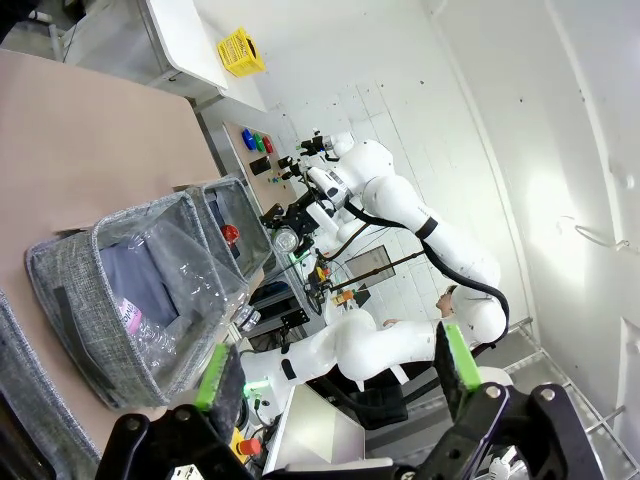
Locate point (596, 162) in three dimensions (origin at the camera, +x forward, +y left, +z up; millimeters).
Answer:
(1716, -1676, 504)

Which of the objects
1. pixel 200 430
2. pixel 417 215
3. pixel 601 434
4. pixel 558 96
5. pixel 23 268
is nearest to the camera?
pixel 200 430

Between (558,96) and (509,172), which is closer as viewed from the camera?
(558,96)

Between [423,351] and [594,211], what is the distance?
77.25 inches

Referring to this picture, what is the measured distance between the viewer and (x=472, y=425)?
81 millimetres

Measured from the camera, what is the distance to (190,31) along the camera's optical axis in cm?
128.0

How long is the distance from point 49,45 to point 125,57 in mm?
581

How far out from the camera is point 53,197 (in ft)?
1.274

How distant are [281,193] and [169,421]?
2431 mm

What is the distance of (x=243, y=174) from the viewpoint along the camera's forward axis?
1.886 m

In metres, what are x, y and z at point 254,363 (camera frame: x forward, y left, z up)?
(0.932, 0.179, -0.318)

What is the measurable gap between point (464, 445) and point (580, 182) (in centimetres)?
258.3

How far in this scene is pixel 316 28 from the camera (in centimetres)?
286.4

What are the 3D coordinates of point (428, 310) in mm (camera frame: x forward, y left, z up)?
(3531, -1089, -659)

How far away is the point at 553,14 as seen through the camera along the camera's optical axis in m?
1.423

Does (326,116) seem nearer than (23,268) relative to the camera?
No

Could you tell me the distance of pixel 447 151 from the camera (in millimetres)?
3273

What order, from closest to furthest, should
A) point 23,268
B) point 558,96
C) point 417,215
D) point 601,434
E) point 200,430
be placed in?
1. point 200,430
2. point 23,268
3. point 417,215
4. point 558,96
5. point 601,434

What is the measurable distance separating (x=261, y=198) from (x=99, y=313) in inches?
66.61

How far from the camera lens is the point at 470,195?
334.4cm

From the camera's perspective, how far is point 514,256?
342.7 cm

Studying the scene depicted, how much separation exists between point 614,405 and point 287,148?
3887 mm

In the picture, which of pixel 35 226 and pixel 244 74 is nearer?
pixel 35 226
